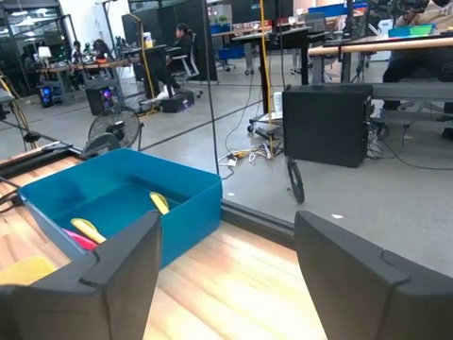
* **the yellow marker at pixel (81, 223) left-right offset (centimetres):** left 17.9
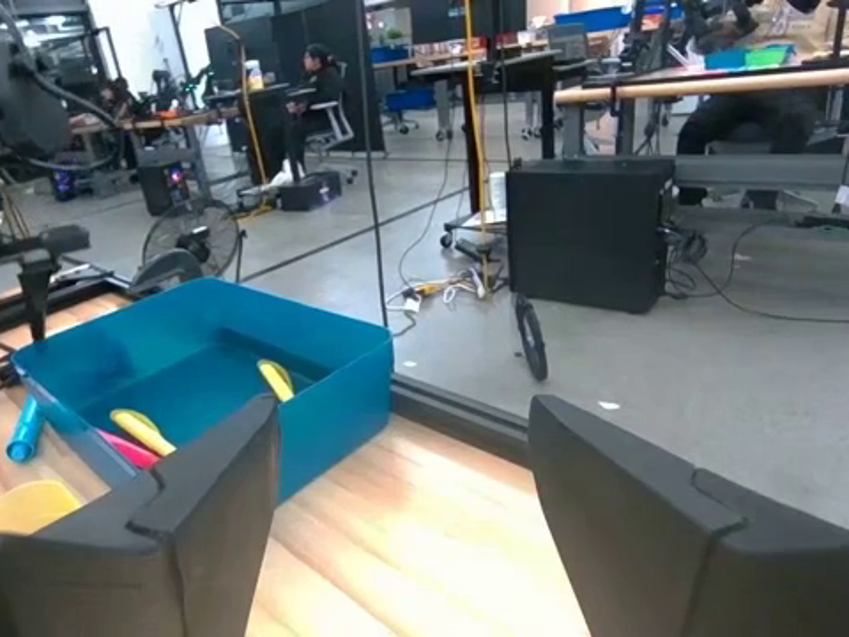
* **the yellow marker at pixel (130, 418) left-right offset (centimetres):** left 17.9
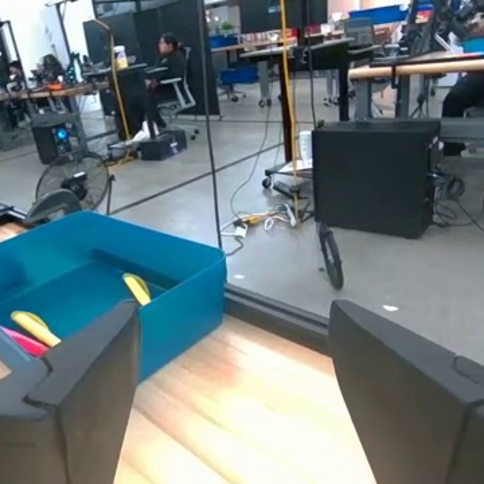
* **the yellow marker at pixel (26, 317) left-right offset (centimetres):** left 17.9
